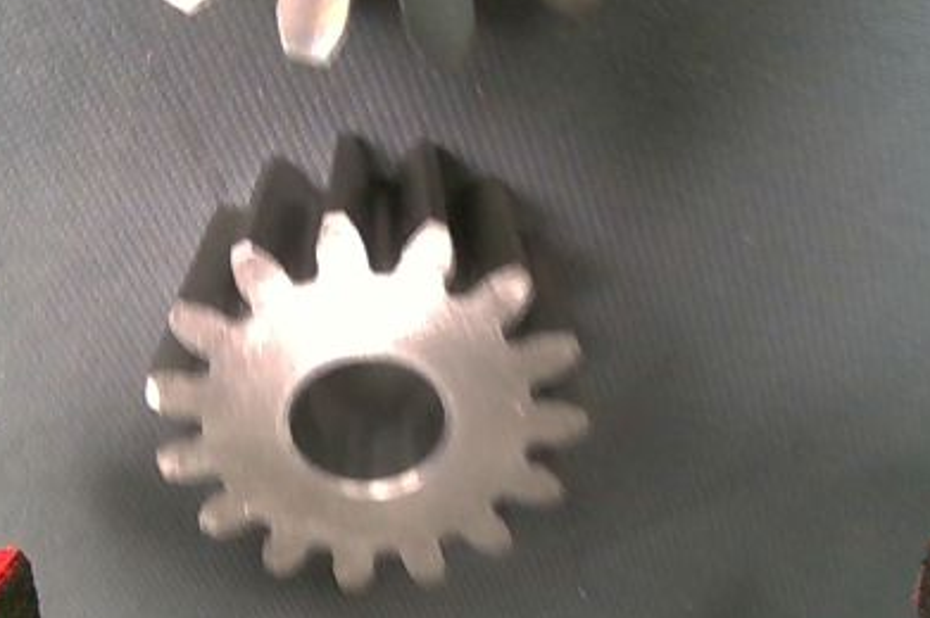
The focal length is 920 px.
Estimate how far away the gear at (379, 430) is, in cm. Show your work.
Physical size ~ 4.4 cm
Endpoints: (262, 182), (443, 564)
Apparent size = sqrt((443 - 262)**2 + (564 - 182)**2) = 423 px
Distance from the camera = focal length * physical size / apparent size = 920 * 4.4 / 423 = 9.6 cm
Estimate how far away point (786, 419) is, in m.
0.119
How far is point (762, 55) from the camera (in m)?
0.097
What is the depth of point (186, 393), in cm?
8.7
